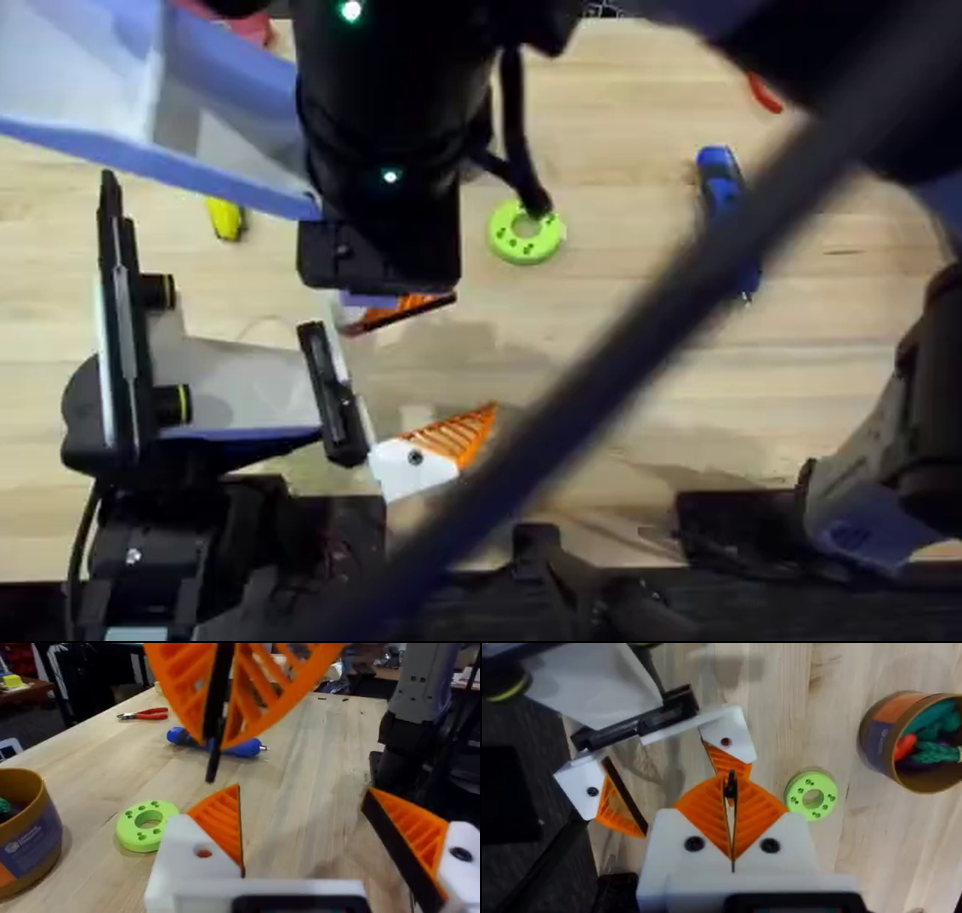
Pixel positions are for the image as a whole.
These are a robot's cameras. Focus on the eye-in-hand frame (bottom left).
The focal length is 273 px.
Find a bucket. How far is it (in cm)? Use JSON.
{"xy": [30, 830], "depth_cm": 28.8}
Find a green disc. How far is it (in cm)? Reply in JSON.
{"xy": [147, 823], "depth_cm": 39.9}
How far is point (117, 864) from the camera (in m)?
0.344
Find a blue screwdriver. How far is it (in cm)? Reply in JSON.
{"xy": [181, 737], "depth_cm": 58.4}
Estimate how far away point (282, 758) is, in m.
0.562
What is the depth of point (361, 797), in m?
0.458
